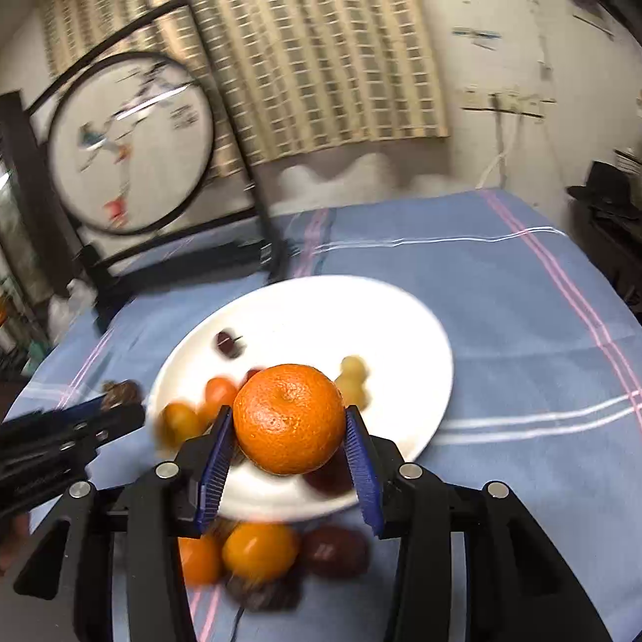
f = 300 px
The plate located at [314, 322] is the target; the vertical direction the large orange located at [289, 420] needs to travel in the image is up.
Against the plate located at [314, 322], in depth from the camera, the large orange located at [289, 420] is closer.
